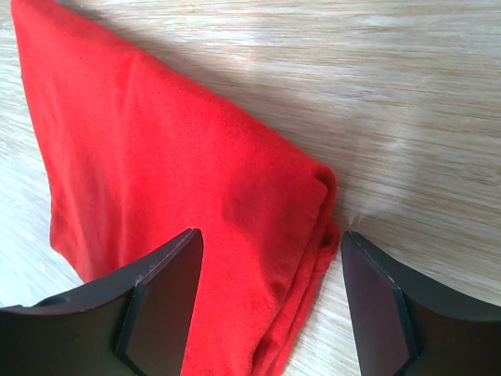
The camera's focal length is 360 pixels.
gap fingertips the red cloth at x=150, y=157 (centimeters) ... 8.2
